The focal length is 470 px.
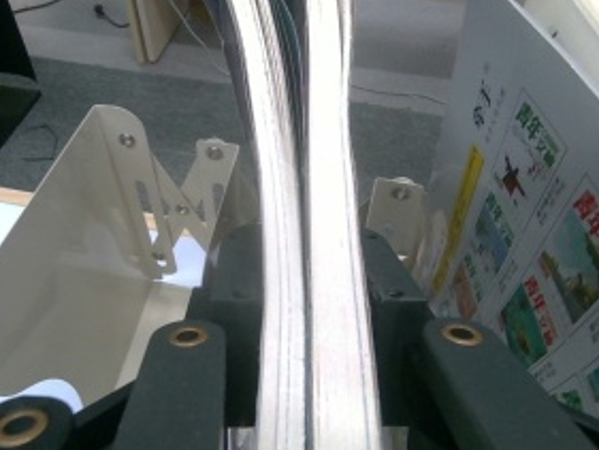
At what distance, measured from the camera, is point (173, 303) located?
13.72 inches

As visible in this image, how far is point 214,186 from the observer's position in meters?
0.266

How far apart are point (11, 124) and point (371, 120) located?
1123mm

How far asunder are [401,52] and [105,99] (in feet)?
3.525

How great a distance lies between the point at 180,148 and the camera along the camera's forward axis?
4.487 feet

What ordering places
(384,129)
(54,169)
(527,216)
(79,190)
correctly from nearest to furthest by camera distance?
(527,216) → (54,169) → (79,190) → (384,129)

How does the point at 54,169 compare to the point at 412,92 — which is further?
the point at 412,92

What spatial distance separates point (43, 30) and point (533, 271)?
2.009 m

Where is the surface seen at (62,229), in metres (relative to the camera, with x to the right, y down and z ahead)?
(-0.114, 0.002, 0.213)

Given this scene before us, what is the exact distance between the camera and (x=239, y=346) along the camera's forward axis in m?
0.075

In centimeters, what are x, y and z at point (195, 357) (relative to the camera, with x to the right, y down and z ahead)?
(-1.5, 1.9, 6.4)

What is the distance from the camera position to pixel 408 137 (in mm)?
1476

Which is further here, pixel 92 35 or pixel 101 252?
pixel 92 35

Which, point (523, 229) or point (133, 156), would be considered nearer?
point (523, 229)

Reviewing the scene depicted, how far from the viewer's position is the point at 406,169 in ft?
4.573

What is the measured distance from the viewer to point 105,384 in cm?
28.7

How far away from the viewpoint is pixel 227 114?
1479 mm

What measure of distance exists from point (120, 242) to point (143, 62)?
1502 millimetres

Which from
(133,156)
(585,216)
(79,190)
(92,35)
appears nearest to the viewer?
(585,216)

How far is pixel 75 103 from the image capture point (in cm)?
144.6

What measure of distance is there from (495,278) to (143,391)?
0.416 ft

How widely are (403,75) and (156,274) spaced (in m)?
1.515

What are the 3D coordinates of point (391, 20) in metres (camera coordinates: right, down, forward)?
(0.361, -0.816, 1.894)
